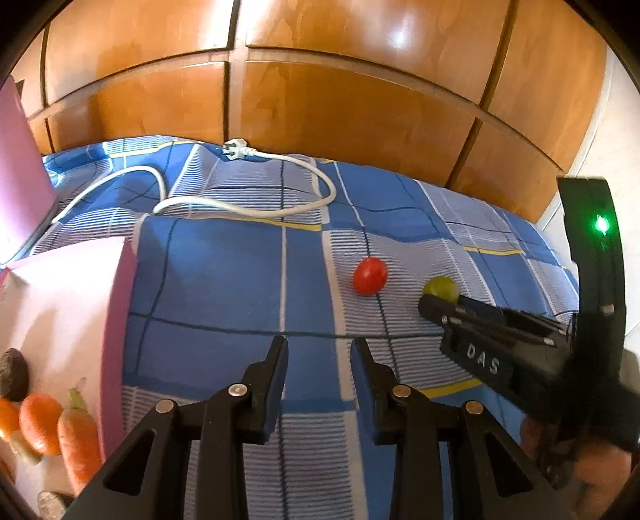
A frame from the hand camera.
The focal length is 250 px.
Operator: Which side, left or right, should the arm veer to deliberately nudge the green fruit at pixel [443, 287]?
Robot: Right
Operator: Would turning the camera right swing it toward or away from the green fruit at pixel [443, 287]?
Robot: Toward
